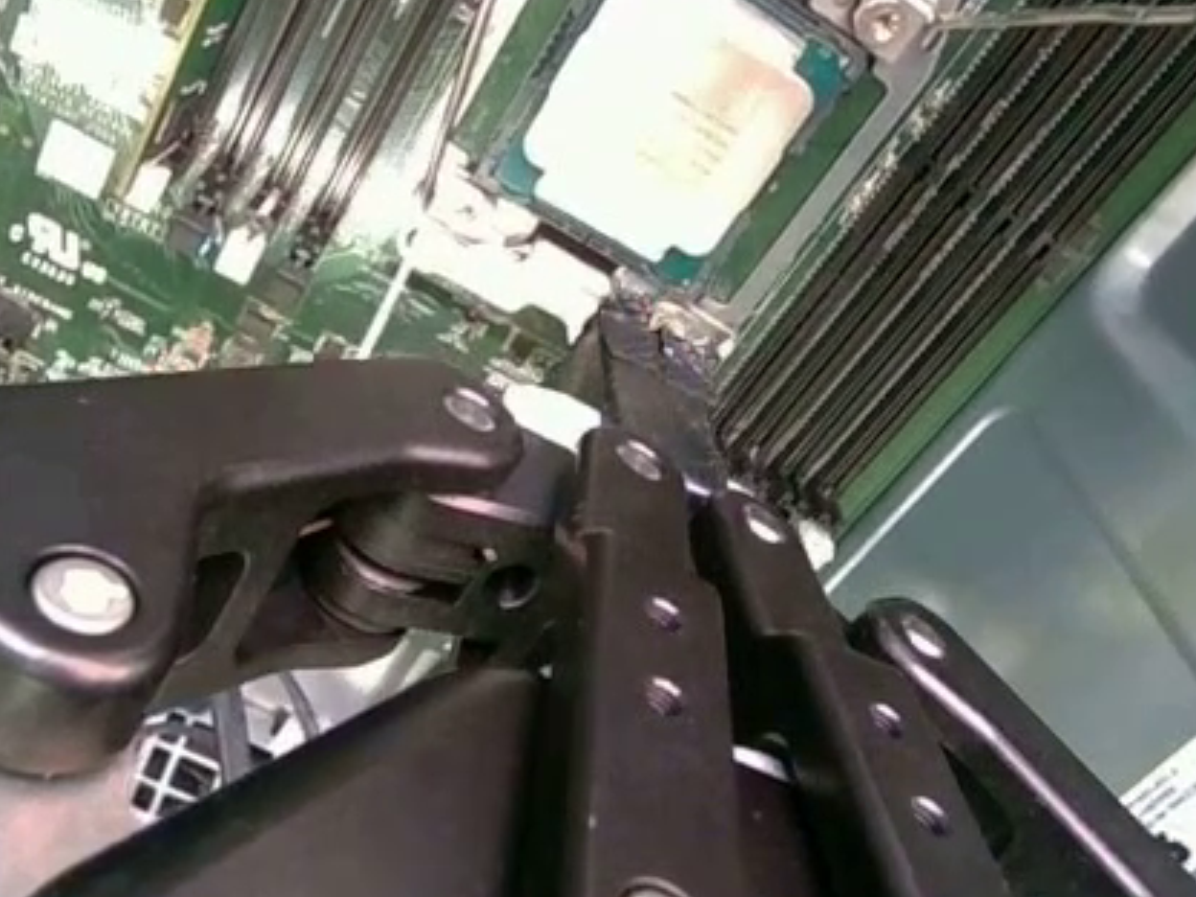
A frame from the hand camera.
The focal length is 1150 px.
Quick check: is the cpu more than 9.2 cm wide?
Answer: no
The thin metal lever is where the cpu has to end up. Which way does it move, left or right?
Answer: right
